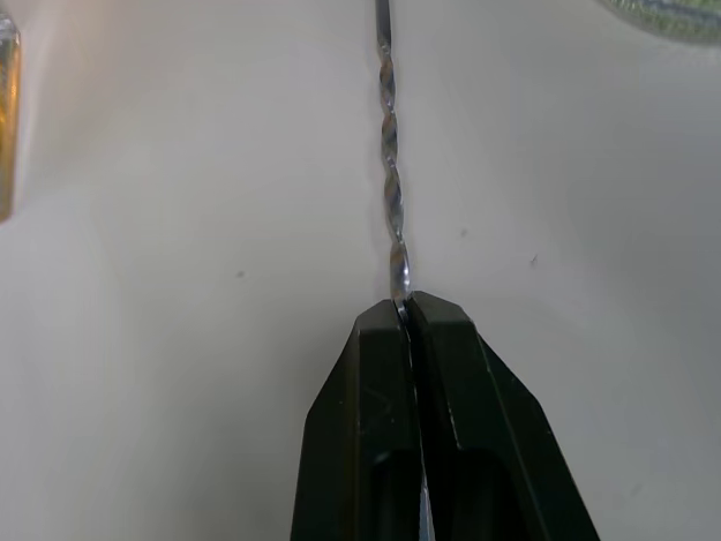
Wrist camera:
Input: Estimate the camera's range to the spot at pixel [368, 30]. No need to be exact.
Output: Roughly 146 mm.
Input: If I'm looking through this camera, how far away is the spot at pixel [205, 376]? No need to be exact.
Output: That's 103 mm.
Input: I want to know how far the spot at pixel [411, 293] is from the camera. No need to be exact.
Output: Looks like 102 mm.
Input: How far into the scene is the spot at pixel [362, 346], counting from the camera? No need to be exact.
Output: Close to 70 mm.
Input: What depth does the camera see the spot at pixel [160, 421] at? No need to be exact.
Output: That's 100 mm.
